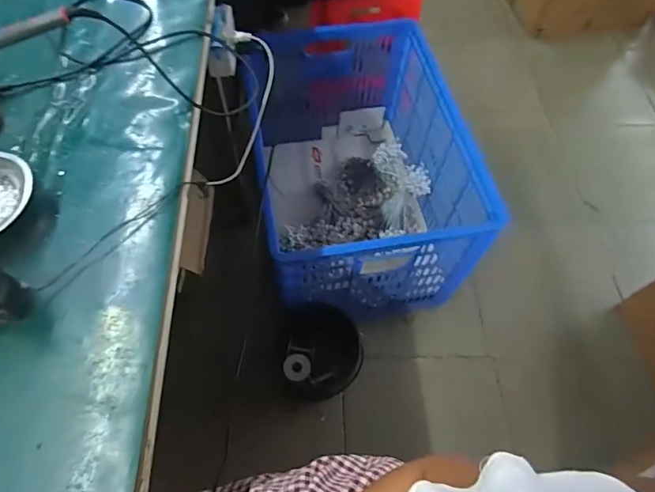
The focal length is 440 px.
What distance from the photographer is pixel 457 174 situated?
1.021 m

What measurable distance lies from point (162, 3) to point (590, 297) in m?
1.260

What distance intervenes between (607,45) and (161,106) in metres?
1.879

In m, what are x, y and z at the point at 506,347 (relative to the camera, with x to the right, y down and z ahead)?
(0.446, 0.254, 1.130)

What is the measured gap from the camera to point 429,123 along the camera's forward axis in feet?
3.631

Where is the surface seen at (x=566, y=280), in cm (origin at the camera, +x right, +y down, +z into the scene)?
(67.9, 9.8, 129.4)

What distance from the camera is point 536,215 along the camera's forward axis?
4.294 feet

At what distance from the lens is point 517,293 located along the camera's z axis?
1.335 metres

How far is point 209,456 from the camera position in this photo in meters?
1.000

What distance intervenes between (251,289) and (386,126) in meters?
0.681

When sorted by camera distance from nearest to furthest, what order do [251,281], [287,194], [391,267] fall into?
[391,267] < [251,281] < [287,194]

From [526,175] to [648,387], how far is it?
61.9 cm

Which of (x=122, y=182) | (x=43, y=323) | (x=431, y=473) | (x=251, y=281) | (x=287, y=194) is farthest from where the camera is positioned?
(x=287, y=194)

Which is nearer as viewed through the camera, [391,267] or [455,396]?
[391,267]

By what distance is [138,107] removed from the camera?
585 mm

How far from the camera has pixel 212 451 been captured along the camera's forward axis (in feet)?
3.301

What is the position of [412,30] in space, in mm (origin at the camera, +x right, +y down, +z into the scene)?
(215, -546, 1134)

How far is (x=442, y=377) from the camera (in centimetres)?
114.6

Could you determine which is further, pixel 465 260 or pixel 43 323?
pixel 465 260

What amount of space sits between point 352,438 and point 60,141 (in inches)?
34.14

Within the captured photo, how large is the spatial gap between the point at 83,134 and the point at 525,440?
1.105m

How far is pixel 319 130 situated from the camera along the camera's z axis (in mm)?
1410

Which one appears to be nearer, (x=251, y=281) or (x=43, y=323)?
(x=43, y=323)
